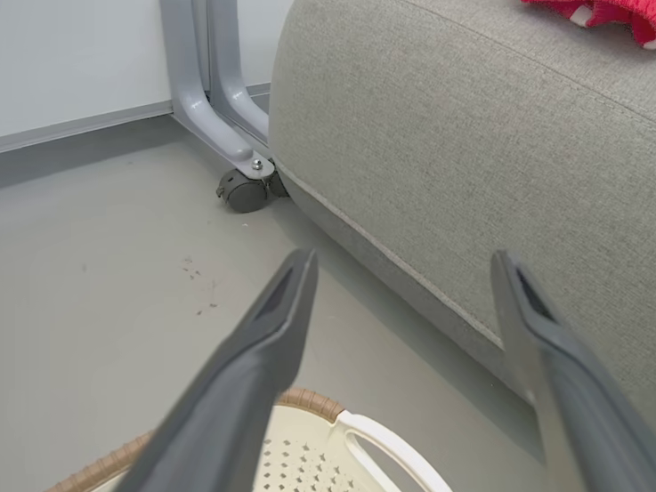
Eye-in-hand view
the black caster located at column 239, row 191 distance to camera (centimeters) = 60
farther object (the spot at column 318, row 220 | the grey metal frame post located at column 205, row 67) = grey metal frame post located at column 205, row 67
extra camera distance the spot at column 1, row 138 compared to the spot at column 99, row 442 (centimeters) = 16
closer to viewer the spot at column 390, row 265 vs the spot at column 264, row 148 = spot at column 390, row 265
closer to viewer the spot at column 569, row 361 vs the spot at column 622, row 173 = spot at column 569, row 361
